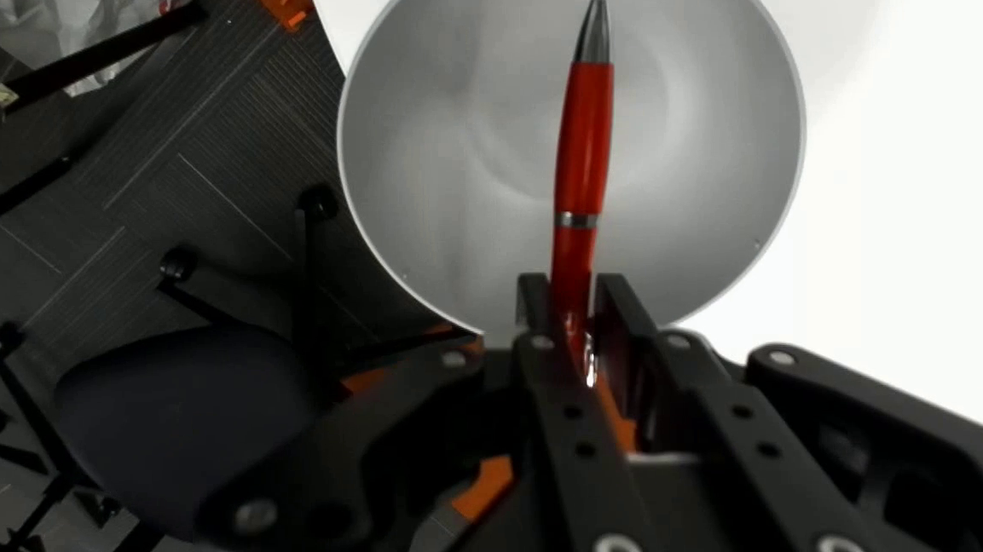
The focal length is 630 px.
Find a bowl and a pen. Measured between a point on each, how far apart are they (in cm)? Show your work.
Bowl: at (435, 152), depth ≈ 29.6 cm
Pen: at (584, 143), depth ≈ 15.5 cm
Gap in the image plane ≈ 4.6 cm
Depth gap = 29.6 - 15.5 = 14.1 cm
Total distance = √(gap in the image plane² + depth gap²) = √(4.6² + 14.1²) = 14.8 cm
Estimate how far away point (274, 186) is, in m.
1.26
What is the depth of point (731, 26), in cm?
22.7
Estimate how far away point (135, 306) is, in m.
1.50
